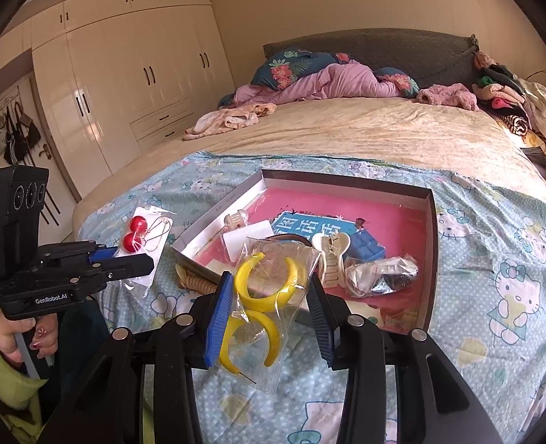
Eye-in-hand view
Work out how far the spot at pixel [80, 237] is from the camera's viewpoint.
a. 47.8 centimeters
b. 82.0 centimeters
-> a. 47.8 centimeters
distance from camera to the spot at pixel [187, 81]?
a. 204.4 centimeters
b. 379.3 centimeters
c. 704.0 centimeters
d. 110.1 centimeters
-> a. 204.4 centimeters
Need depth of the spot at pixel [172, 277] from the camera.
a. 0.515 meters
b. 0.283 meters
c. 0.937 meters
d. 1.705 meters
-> b. 0.283 meters
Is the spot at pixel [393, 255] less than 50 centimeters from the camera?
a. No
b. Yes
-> b. Yes
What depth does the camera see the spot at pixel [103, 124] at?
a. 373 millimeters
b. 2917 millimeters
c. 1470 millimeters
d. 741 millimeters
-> c. 1470 millimeters
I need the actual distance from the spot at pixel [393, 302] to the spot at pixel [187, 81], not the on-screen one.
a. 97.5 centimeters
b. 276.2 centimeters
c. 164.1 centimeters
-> b. 276.2 centimeters
